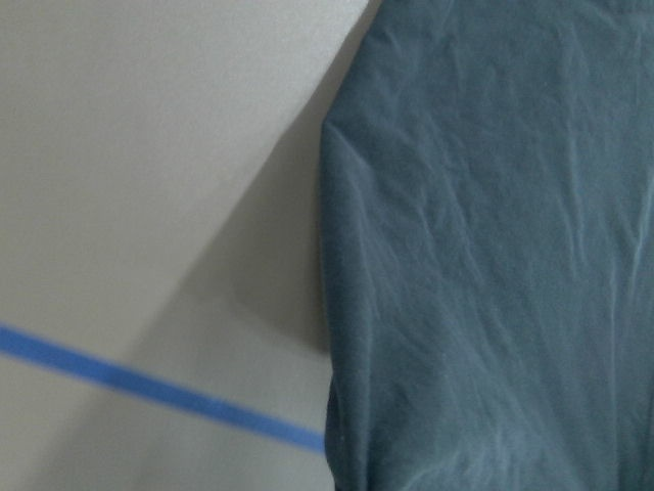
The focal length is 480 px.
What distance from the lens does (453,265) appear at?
0.859 ft

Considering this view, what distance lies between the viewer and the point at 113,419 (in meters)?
0.195

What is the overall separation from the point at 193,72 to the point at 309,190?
0.228 feet

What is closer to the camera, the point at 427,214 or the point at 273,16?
the point at 273,16

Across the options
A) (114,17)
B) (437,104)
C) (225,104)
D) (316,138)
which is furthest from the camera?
(437,104)

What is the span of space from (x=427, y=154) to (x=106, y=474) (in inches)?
8.14

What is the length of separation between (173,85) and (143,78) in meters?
0.011

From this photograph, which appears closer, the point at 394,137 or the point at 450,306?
the point at 394,137

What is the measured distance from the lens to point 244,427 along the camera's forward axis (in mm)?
225

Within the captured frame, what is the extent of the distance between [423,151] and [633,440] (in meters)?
0.267

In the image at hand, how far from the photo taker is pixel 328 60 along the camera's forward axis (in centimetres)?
21.4

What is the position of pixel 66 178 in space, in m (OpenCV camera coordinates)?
(-0.095, -0.025, 0.173)

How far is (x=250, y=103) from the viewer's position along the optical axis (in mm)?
201

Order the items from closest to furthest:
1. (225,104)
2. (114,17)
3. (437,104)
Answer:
(114,17)
(225,104)
(437,104)

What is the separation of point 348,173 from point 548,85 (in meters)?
0.153

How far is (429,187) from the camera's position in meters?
0.249

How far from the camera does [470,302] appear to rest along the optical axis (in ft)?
0.877

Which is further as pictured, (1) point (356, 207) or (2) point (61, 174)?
(1) point (356, 207)

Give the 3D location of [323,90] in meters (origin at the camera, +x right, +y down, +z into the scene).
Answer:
(-0.002, -0.071, 0.215)

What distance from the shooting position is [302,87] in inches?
8.28

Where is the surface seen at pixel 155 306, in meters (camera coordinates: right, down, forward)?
(-0.070, 0.024, 0.195)

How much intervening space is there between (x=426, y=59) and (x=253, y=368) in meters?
0.174

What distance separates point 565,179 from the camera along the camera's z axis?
303mm
